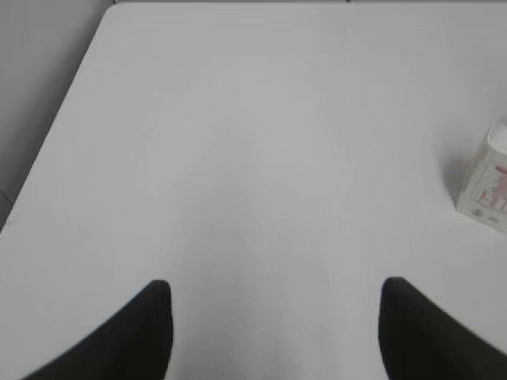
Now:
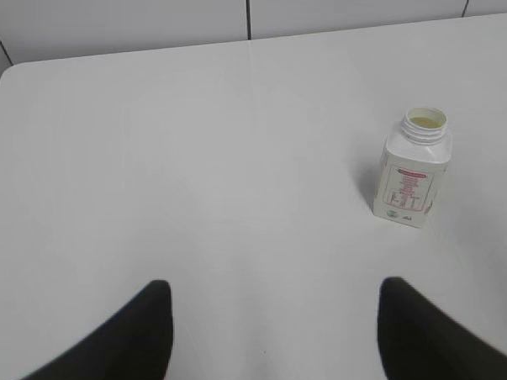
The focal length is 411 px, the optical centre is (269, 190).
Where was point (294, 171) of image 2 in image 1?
[376, 149]
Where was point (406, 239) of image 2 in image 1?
[488, 241]
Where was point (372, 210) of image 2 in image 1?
[456, 206]
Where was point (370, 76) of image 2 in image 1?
[477, 58]
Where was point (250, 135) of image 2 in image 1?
[335, 106]
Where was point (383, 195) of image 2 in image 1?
[472, 191]
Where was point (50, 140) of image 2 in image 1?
[143, 84]
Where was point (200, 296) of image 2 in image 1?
[264, 258]
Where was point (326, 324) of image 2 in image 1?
hidden
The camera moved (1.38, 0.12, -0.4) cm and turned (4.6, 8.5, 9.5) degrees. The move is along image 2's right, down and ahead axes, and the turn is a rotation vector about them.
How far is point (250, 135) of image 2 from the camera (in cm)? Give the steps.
Match in image 1: (335, 106)
Lens distortion: small
Without the rotation = (335, 106) rotated by (-4.6, -8.5, -9.5) degrees = (262, 136)
Disparity in x = 262 − 250 = 12 px
Pixels from centre = 262 − 269 = -7 px
Depth = (focal length × move right − pixels from centre × move ahead) / disparity = (411 × 1.38 − (-7) × (-0.4)) / 12 = (567.18 − 2.8) / 12 = 564.38 / 12 = 47.0 cm
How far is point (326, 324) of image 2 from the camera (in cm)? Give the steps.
Match in image 1: hidden, so can't triangulate
Depth ≈ 31.6 cm
